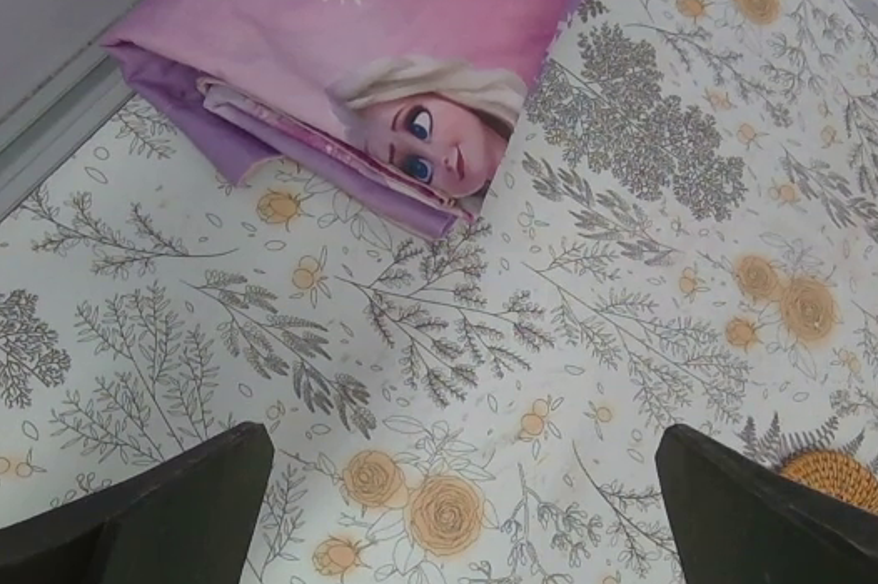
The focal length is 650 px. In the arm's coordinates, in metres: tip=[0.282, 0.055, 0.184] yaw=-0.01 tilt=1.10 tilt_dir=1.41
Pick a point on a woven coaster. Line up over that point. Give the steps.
Woven coaster: pixel (835, 474)
Going straight down, the gripper lands at: (361, 465)
Gap right in the image: about 0.278 m
Gap up in the image: about -0.002 m
Image right, in the arm's axes = (cos(yaw), sin(yaw)) = (cos(-0.01), sin(-0.01)) = (1.000, -0.010)
Image up, in the arm's axes = (-sin(yaw), cos(yaw)) = (0.010, 1.000)
Move = gap right * image right + gap up * image up = 0.278 * (1.000, -0.010) + (-0.002) * (0.010, 1.000) = (0.278, -0.005) m
Target = tip + move = (0.282, 0.055) + (0.278, -0.005) = (0.560, 0.050) m
Distance to move = sqrt(0.278^2 + (-0.005)^2) = 0.278 m
Lined up to begin with (within 0.02 m)? 0.278 >= 0.02, so no
